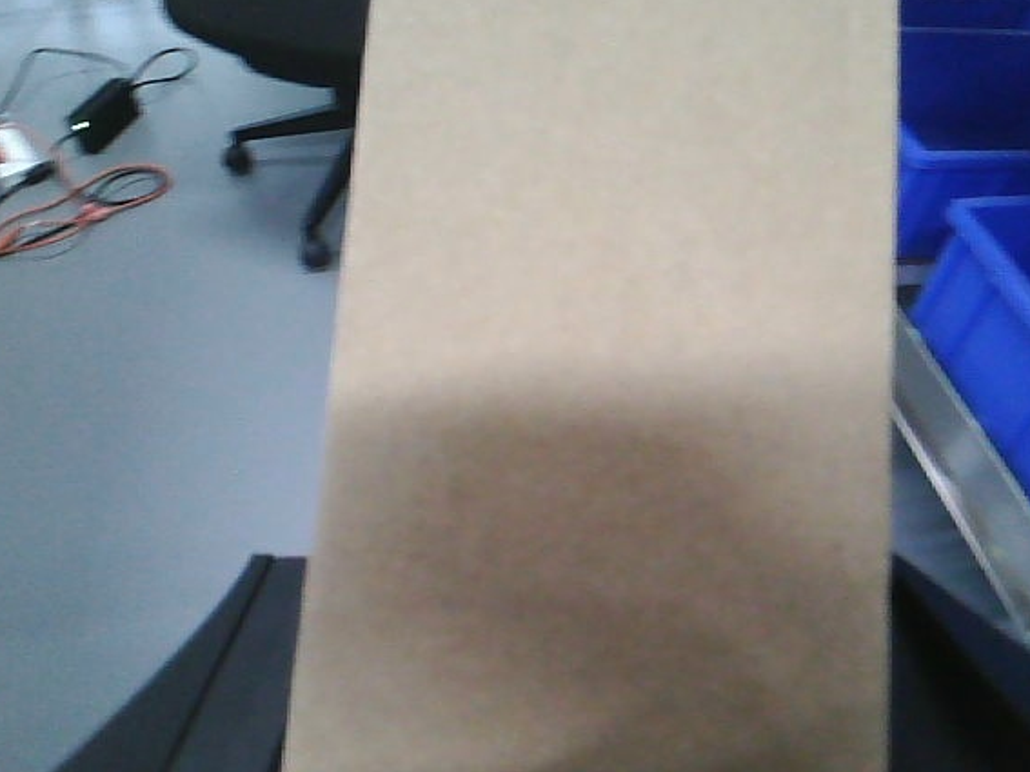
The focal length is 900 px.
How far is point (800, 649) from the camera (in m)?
0.077
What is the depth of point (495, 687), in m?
0.077
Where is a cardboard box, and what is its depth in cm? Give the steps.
Pixel: (613, 398)
Endpoints: (332, 392), (889, 400)
Size in pixels = sqrt((889 - 332)^2 + (400 - 392)^2) = 557 px
Physical size: about 4.8 cm
Distance = focal length * physical size / size in pixels = 900 * 4.8 / 557 = 7.8 cm
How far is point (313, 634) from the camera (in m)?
0.078
